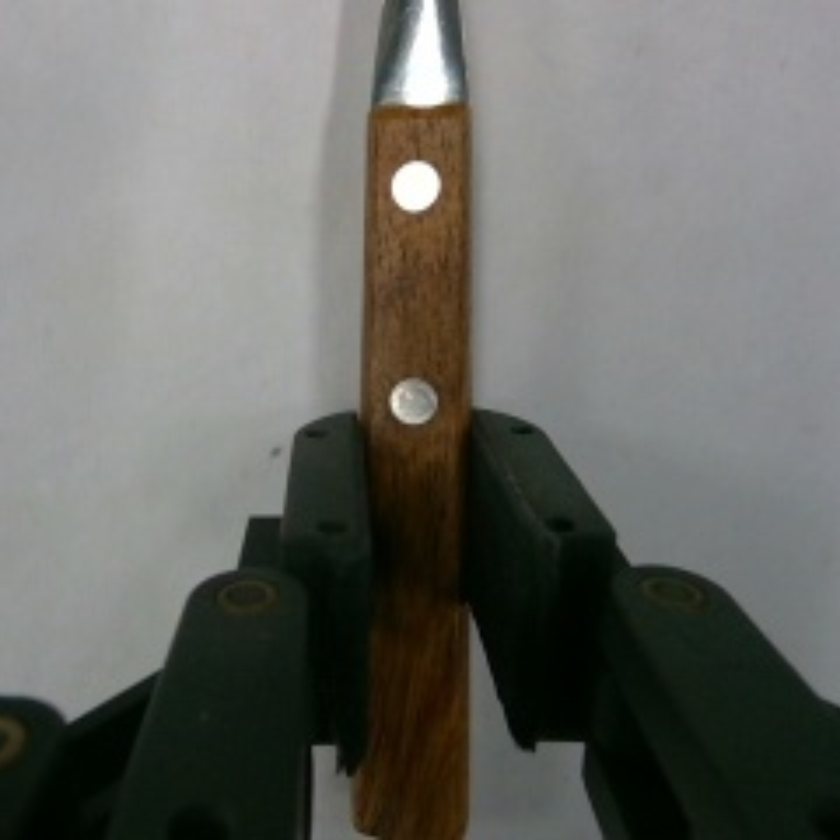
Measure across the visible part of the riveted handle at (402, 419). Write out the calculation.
Real size ≈ 1.2 cm
Endpoints: (361, 419), (466, 420)
Size in the image = √((466 - 361)² + (420 - 419)²) = 105 px
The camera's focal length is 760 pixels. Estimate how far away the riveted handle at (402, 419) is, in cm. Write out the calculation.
Depth = focal length · real size / size in the image = 760 · 1.2 / 105 = 8.7 cm
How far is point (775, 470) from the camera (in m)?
0.110
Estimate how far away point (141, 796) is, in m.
0.045
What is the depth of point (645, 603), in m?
0.064
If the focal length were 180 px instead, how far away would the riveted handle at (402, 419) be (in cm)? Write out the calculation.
Depth = focal length · real size / size in the image = 180 · 1.2 / 105 = 2.1 cm
